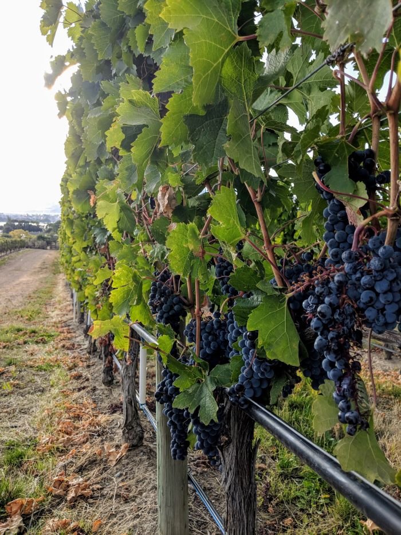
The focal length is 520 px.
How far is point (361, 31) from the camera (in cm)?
50.2
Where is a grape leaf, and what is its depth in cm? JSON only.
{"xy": [240, 108], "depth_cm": 63.6}
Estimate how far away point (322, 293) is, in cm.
60.0
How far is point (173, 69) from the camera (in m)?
0.741
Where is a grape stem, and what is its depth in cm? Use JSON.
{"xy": [266, 236], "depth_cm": 71.5}
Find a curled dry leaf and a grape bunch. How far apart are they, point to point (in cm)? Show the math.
Curled dry leaf: at (23, 506), depth ~ 141.8 cm
Grape bunch: at (337, 343), depth ~ 59.7 cm
Gap across the image ~ 85.9 cm
Depth gap = 141.8 - 59.7 = 82.1 cm
Total distance = sqrt(gap across the image**2 + depth gap**2) = sqrt(85.9**2 + 82.1**2) = 118.8 cm
